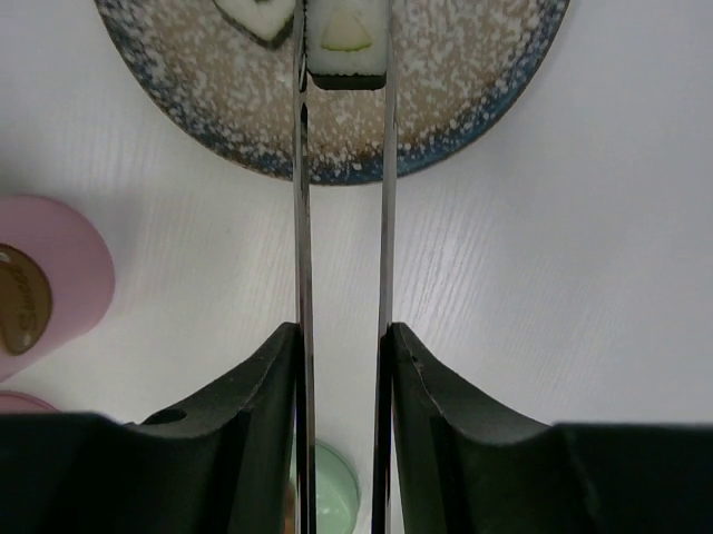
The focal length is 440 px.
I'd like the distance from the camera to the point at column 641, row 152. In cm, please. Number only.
28.1

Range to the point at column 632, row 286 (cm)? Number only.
30.3

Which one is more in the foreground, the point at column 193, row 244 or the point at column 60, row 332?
point at column 60, row 332

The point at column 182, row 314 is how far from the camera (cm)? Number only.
30.8

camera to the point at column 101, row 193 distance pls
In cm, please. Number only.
28.8

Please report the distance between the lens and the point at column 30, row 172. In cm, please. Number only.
28.4

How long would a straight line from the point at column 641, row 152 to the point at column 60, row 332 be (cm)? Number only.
37.9

